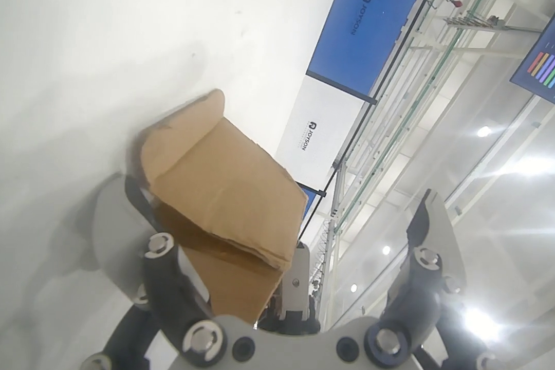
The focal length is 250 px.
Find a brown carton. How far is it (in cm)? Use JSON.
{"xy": [232, 206], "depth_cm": 12.9}
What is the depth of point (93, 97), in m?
0.07
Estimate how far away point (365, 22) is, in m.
2.53
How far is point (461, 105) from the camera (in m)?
4.88
